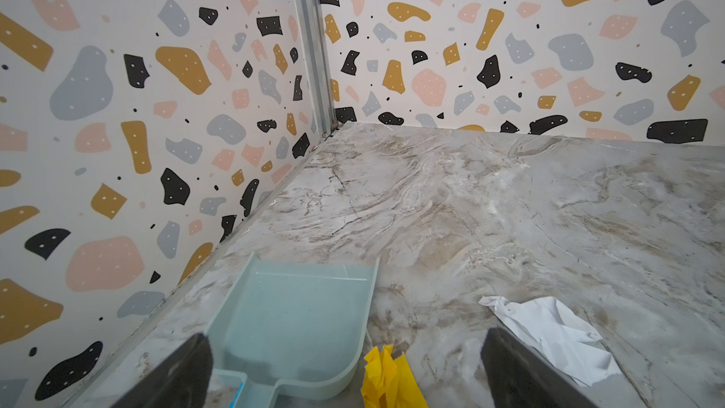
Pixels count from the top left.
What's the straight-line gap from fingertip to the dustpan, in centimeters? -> 15.3 cm.
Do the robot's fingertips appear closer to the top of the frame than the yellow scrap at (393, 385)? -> Yes.
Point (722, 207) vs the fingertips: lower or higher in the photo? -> Higher.
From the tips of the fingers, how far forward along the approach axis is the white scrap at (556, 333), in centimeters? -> 6.3 cm.
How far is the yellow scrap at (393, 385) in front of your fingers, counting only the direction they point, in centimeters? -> 4.5 cm.
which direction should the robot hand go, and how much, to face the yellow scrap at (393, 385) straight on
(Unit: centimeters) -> Right by 3.2 cm, down by 9.4 cm.
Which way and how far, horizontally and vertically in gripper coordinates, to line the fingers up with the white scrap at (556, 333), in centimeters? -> Right by 14.3 cm, down by 7.5 cm.
